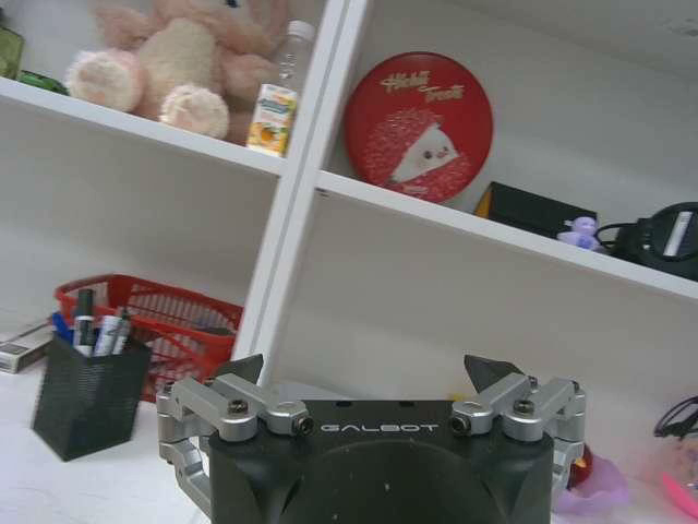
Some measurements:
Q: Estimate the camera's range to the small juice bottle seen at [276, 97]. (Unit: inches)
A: 18.4 inches
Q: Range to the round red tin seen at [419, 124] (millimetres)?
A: 587 millimetres
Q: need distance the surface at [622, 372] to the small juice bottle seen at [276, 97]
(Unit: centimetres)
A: 70.5 centimetres
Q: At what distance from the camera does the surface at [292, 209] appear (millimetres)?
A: 446 millimetres
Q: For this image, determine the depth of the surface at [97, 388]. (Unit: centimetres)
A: 40.4 centimetres
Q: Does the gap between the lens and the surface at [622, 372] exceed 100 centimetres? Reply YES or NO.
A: NO
